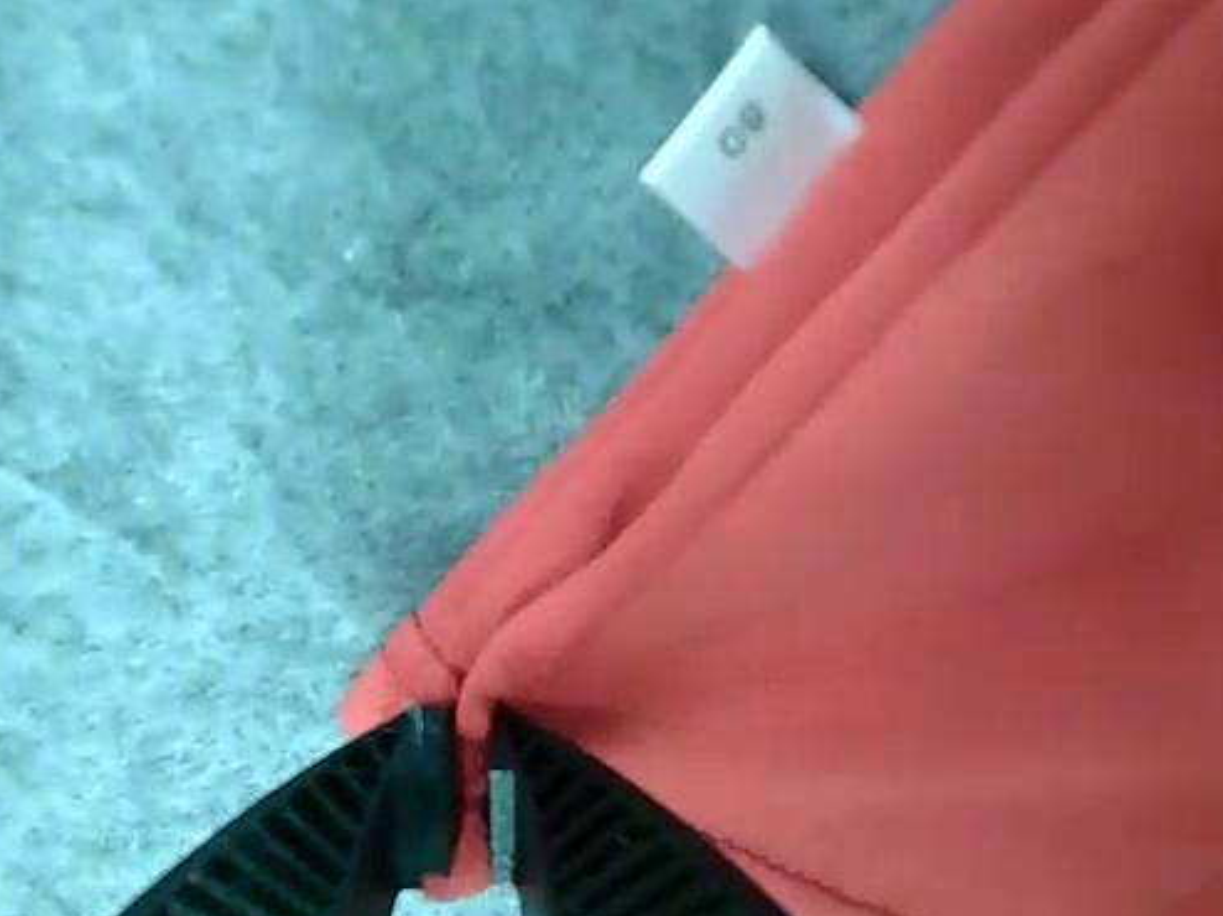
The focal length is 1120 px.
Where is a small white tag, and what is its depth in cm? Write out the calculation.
Pixel: (766, 127)
Edges: (697, 104), (806, 190)
Size in pixels = sqrt((806 - 697)^2 + (190 - 104)^2) = 139 px
Actual size ≈ 1.3 cm
Depth = focal length * actual size / size in pixels = 1120 * 1.3 / 139 = 10.5 cm
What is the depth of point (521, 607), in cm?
12.2
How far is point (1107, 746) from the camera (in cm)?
13.2
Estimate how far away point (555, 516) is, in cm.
11.7
